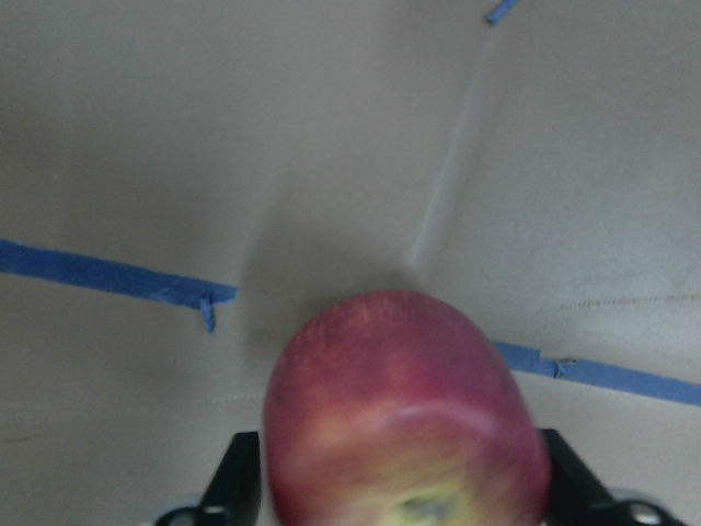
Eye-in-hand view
Fingertips: closer than 3 centimetres to the red apple? Format: JSON
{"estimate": false}

